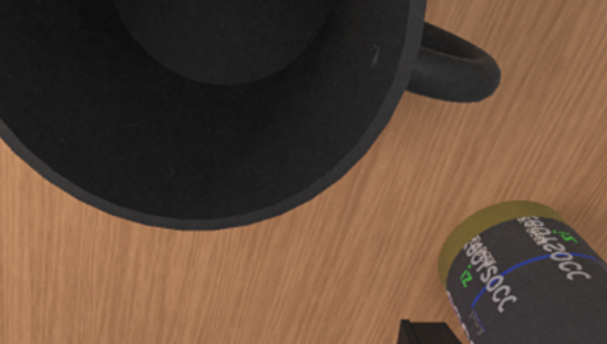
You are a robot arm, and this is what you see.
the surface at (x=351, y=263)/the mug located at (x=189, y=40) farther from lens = surface at (x=351, y=263)
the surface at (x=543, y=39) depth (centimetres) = 22
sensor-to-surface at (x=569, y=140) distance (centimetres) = 23
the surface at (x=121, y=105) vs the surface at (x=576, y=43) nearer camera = surface at (x=121, y=105)
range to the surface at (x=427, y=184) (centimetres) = 24
